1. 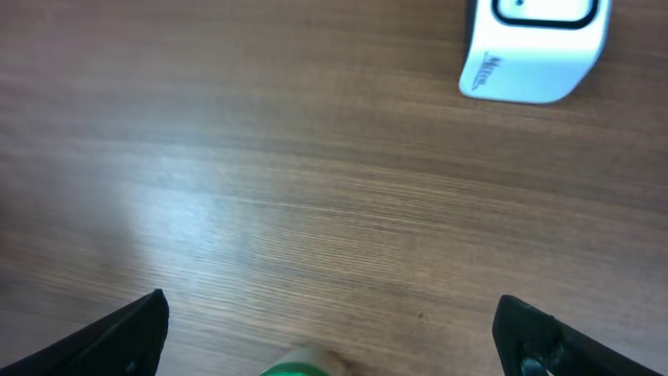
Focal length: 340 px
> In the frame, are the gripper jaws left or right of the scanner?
left
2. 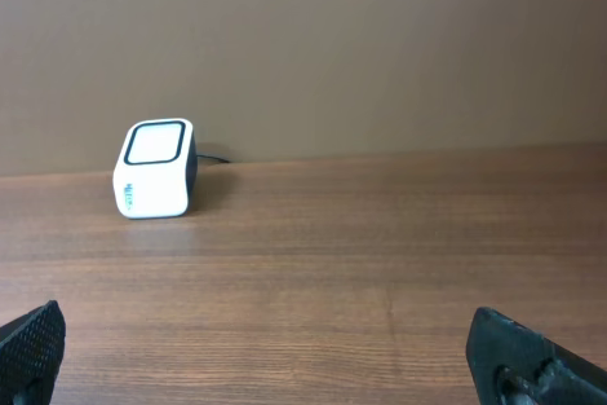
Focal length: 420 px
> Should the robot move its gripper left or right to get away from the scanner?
right
